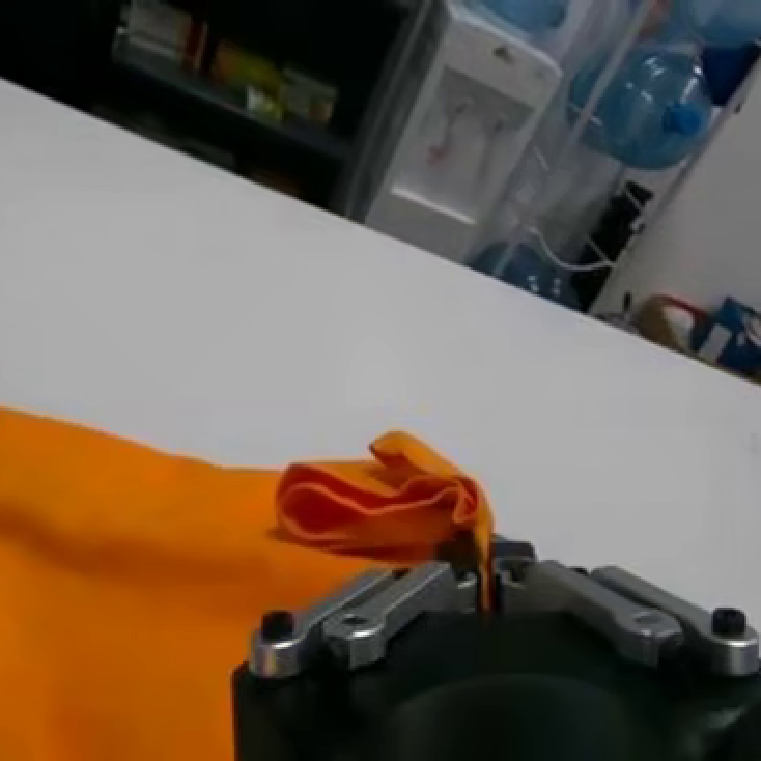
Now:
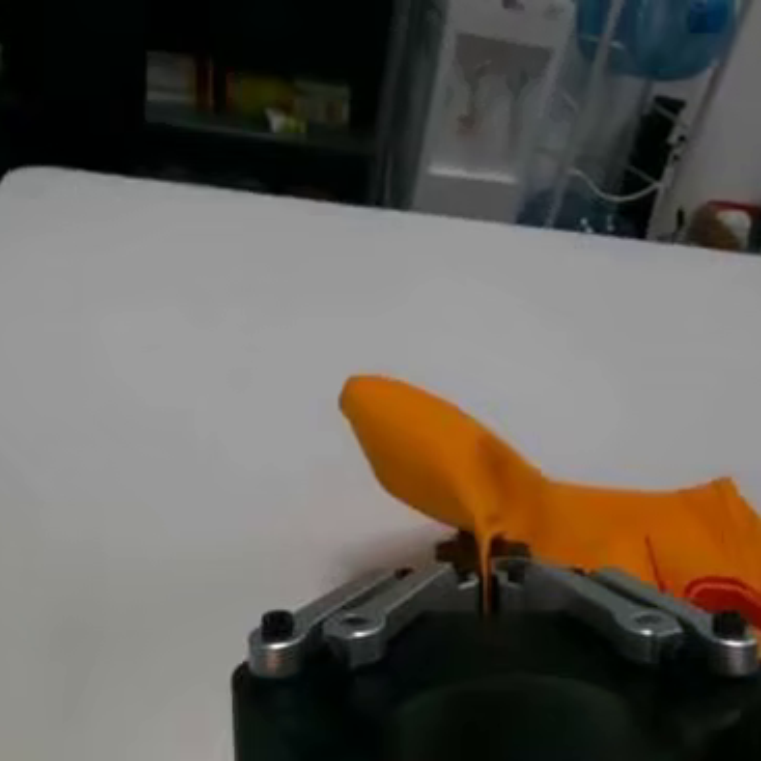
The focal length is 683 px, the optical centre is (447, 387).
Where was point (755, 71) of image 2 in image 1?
[727, 185]
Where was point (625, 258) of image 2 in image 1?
[492, 298]
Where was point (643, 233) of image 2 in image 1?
[587, 305]
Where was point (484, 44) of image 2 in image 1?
[468, 84]
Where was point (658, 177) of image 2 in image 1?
[613, 257]
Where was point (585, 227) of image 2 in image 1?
[532, 284]
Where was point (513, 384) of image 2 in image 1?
[303, 374]
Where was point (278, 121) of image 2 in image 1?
[255, 100]
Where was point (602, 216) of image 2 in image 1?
[550, 278]
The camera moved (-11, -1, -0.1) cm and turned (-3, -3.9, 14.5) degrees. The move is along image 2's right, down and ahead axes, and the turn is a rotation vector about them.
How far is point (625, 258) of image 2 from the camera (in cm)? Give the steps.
Same point in image 1: (492, 298)
Lens distortion: small
Corrected for the turn = (492, 298) rotated by (3, 3.9, -14.5) degrees = (510, 247)
Parallax in x = 510 − 625 = -115 px
Pixels from centre = 510 − 447 = 63 px
Depth = (focal length × move right − pixels from centre × move ahead) / parallax = (683 × (-11) − 63 × (-0.1)) / (-115) = (-7513 − (-6.3)) / (-115) = -7506.7 / (-115) = 65.3 cm
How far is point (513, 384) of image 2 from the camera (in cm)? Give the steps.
Same point in image 1: (303, 374)
Lens distortion: small
Corrected for the turn = (303, 374) rotated by (3, 3.9, -14.5) degrees = (347, 369)
Parallax in x = 347 − 513 = -166 px
Pixels from centre = 347 − 447 = -100 px
Depth = (focal length × move right − pixels from centre × move ahead) / parallax = (683 × (-11) − (-100) × (-0.1)) / (-166) = (-7513 − 10) / (-166) = -7523 / (-166) = 45.3 cm
